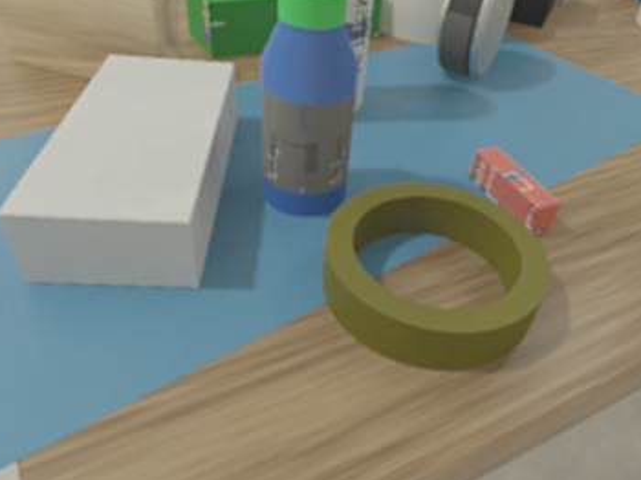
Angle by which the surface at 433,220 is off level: 90°
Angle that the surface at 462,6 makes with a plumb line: 24°
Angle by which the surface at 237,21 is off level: 90°
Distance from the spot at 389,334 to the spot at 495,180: 0.137 metres
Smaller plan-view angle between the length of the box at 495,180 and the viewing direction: 24°
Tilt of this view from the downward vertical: 50°
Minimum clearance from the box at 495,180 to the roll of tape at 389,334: 0.022 metres
